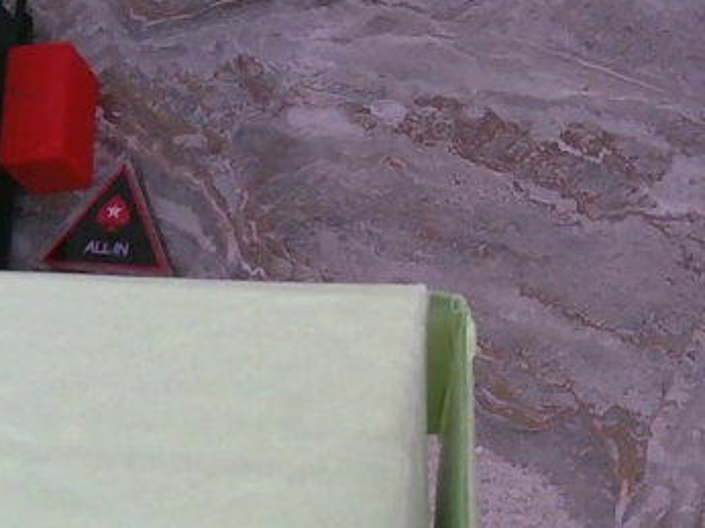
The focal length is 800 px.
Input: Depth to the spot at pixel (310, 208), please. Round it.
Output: Roughly 37cm
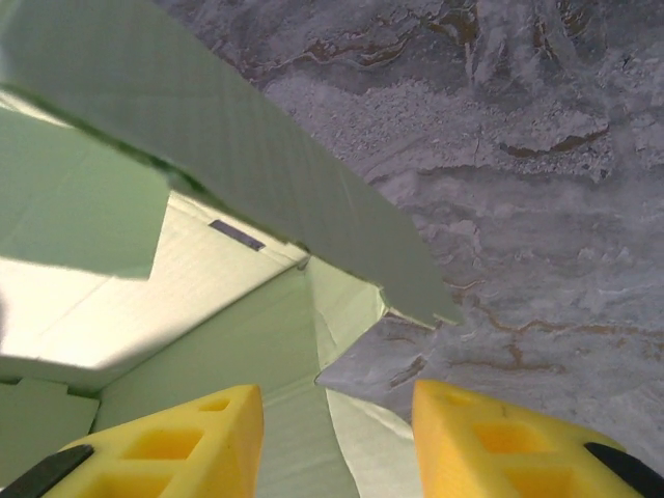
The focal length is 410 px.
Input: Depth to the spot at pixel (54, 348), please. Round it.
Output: Roughly 17cm
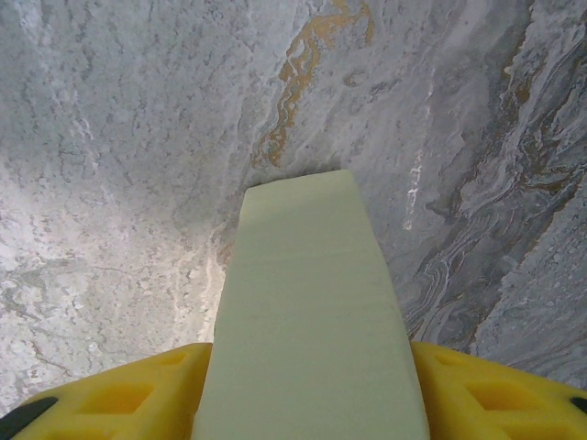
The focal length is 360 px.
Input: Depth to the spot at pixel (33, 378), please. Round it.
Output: Roughly 18cm
